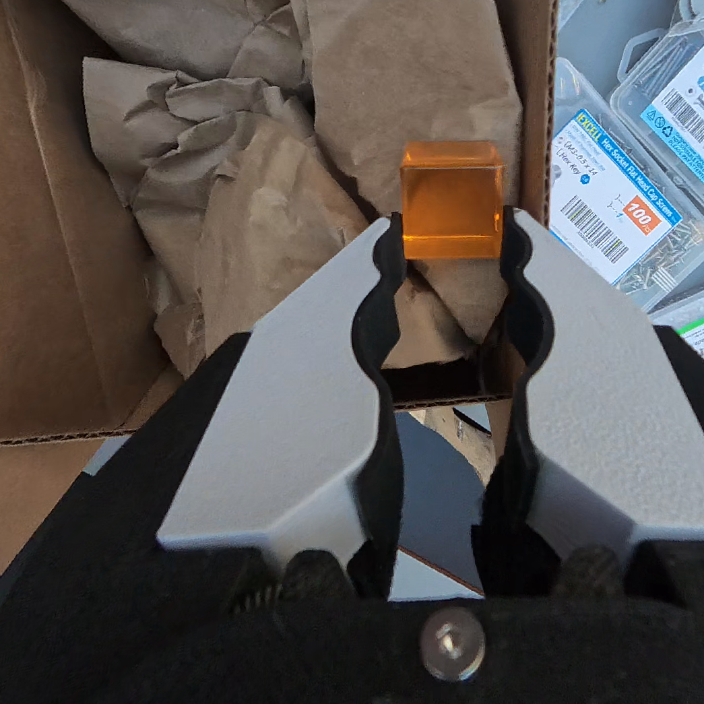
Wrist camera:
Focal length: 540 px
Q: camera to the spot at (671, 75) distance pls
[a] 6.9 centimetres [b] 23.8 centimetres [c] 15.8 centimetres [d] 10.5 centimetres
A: [b] 23.8 centimetres
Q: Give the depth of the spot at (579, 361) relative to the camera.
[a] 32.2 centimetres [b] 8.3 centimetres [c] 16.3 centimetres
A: [b] 8.3 centimetres
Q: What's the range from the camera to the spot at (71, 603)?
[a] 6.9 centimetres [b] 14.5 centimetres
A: [a] 6.9 centimetres
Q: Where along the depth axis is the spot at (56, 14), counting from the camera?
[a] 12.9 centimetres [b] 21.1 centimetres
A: [b] 21.1 centimetres
